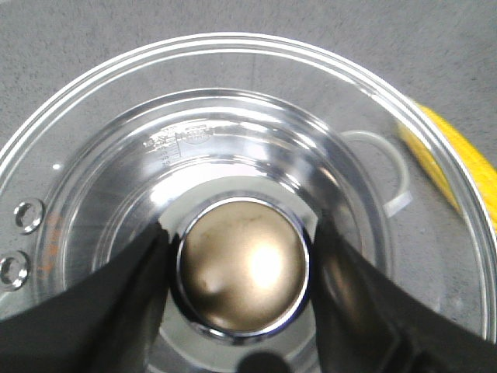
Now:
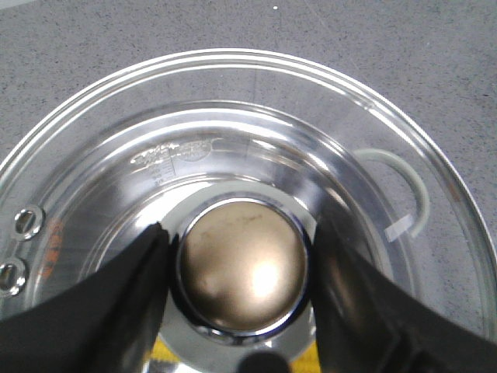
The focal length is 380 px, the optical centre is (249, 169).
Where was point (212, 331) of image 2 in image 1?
moved
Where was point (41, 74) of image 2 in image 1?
[51, 63]
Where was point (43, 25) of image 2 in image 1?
[50, 15]
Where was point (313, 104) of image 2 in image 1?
[309, 90]
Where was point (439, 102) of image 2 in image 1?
[429, 86]
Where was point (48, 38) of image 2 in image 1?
[56, 28]
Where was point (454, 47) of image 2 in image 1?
[446, 32]
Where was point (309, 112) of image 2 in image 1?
[305, 97]
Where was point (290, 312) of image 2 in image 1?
moved
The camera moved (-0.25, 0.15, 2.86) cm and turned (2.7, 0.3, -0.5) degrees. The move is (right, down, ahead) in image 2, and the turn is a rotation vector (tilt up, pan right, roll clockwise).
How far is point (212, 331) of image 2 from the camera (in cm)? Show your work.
Match in image 1: it moved, so can't triangulate
Depth by eye: about 10.4 cm
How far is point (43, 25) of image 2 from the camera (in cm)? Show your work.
Match in image 1: (50, 15)
Lens distortion: small
Corrected for the turn = (50, 15) rotated by (-2.7, -0.3, 0.5) degrees = (52, 33)
Shift in x = 52 - 43 = 9 px, too small to triangulate
Depth by eye: about 47.4 cm
